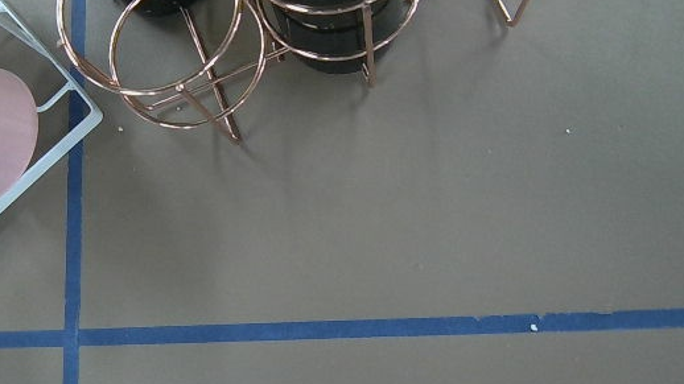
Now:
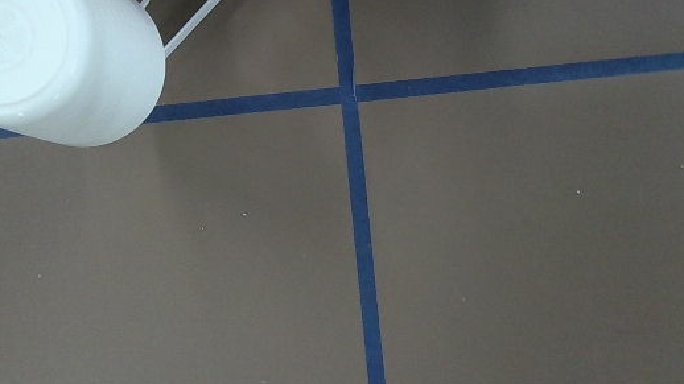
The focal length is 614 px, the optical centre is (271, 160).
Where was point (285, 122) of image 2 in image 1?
[12, 360]
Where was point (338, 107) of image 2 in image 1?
[61, 349]
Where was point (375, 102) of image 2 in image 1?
[95, 347]
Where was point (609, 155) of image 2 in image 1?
out of view
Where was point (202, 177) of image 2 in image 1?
out of view
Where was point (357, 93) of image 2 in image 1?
[79, 336]
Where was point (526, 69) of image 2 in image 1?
[238, 325]
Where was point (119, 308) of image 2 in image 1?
out of view
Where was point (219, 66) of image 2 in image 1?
out of view
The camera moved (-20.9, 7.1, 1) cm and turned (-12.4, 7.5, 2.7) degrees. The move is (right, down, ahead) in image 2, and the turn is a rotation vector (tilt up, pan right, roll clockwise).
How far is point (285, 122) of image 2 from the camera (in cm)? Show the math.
Match in image 1: (12, 360)
Lens distortion: small
Corrected for the turn = (12, 360) rotated by (12.4, -7.5, -2.7) degrees = (-66, 242)
Parallax in x = -66 - 285 = -351 px
Pixels from centre = -66 - 271 = -337 px
Depth = (focal length * move right - pixels from centre * move ahead) / parallax = (614 * (-20.9) - (-337) * 1) / (-351) = (-12832.6 - (-337)) / (-351) = -12495.6 / (-351) = 35.6 cm
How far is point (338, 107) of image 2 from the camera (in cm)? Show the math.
Match in image 1: (61, 349)
Lens distortion: small
Corrected for the turn = (61, 349) rotated by (12.4, -7.5, -2.7) degrees = (-16, 228)
Parallax in x = -16 - 338 = -354 px
Pixels from centre = -16 - 271 = -287 px
Depth = (focal length * move right - pixels from centre * move ahead) / parallax = (614 * (-20.9) - (-287) * 1) / (-354) = (-12832.6 - (-287)) / (-354) = -12545.6 / (-354) = 35.4 cm
